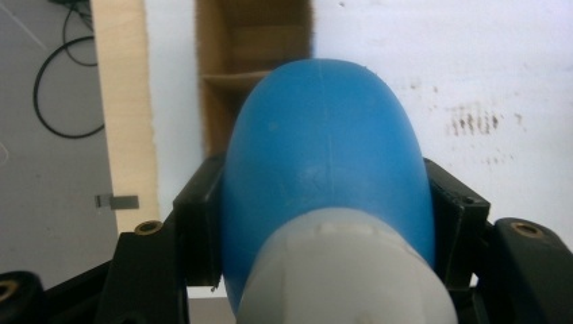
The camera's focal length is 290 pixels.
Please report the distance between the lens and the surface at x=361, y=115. 0.079 metres
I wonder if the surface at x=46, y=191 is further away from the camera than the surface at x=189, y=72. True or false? true
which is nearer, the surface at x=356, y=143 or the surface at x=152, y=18 the surface at x=356, y=143
